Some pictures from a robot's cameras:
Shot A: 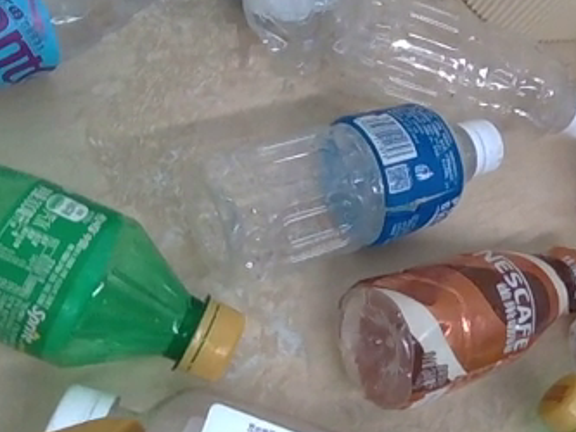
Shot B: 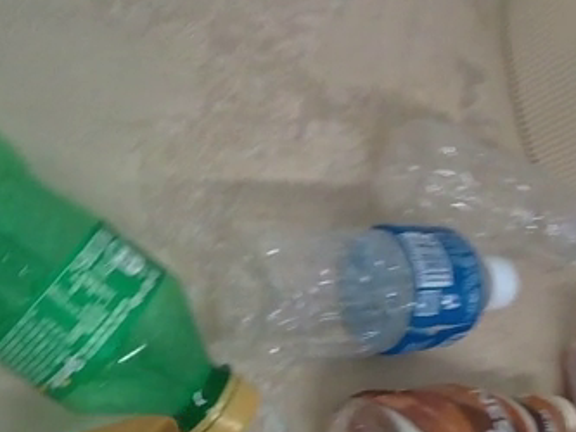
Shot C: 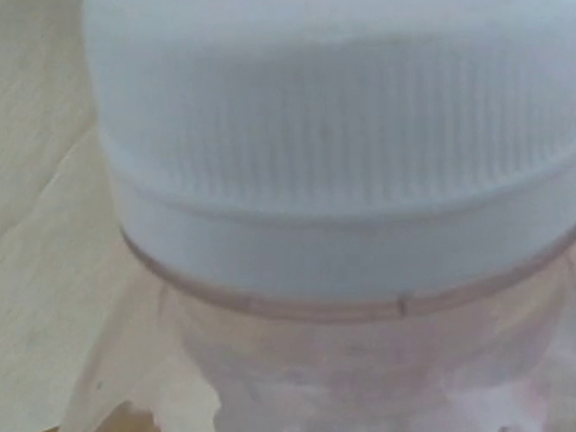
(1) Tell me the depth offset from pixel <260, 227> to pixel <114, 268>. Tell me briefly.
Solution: About 137 mm.
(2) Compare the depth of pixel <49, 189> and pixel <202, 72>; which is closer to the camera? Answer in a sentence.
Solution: Pretty sure it's pixel <202, 72>.
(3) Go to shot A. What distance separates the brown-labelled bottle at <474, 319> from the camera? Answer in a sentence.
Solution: It's about 282 mm away.
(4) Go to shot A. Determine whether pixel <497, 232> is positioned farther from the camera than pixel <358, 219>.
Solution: Yes
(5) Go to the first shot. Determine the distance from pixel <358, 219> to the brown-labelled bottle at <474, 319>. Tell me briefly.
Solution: approx 66 mm
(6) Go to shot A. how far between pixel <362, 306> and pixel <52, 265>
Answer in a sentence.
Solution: The distance is about 125 mm.
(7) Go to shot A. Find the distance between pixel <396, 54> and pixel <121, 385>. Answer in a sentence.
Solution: The distance is about 201 mm.
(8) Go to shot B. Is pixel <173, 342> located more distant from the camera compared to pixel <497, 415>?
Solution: No
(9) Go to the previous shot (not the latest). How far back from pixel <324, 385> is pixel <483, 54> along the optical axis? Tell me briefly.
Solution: Roughly 140 mm farther from the camera.
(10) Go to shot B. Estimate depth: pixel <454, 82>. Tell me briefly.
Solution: Depth: 456 mm.
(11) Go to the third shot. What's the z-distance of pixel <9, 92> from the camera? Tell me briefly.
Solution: About 191 mm from the camera.
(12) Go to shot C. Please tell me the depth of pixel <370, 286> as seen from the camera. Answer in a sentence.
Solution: I'd estimate 63 mm.
